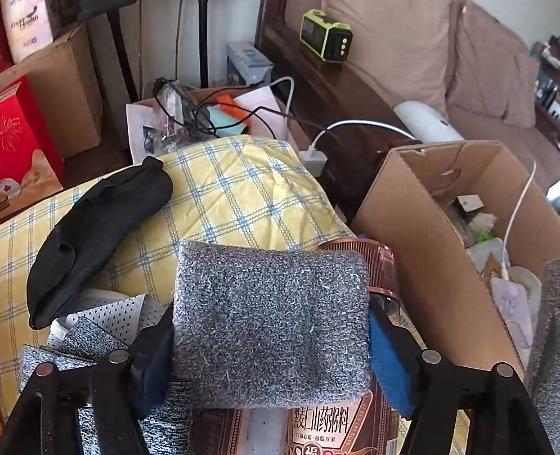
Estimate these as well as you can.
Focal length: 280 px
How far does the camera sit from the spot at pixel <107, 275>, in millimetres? Approximately 185 millimetres.
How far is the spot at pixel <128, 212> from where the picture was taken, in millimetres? 197 millimetres, roughly.
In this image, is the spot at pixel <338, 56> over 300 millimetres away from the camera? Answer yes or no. yes
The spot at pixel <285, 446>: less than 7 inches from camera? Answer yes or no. yes
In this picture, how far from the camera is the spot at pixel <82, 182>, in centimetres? Approximately 44.6 centimetres.
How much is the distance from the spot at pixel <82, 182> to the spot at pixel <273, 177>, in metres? 0.427 metres or so.
